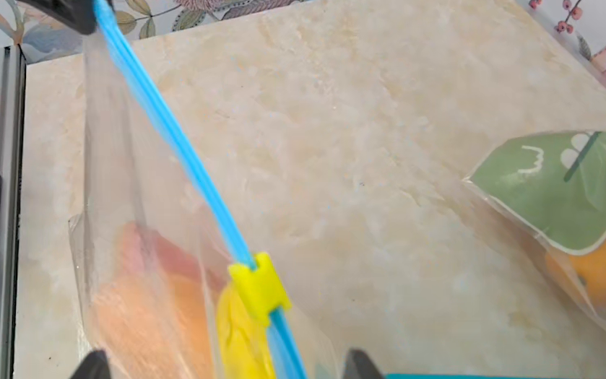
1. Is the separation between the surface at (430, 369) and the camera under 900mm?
yes
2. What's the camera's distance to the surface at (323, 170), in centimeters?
55.2cm
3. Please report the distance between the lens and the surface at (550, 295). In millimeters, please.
491mm
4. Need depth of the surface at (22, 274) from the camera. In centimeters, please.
47.3cm
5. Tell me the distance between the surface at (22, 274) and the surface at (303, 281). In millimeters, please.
281mm
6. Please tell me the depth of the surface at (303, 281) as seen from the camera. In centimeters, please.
48.4cm
